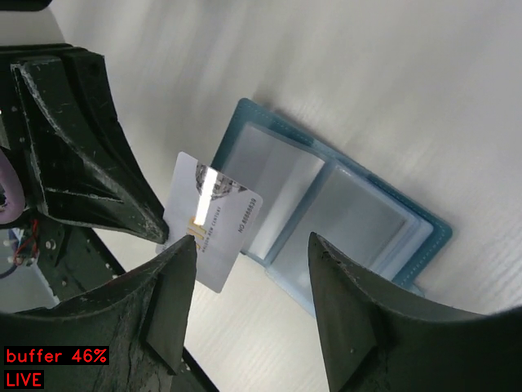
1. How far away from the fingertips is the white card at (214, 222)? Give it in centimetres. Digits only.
4.1
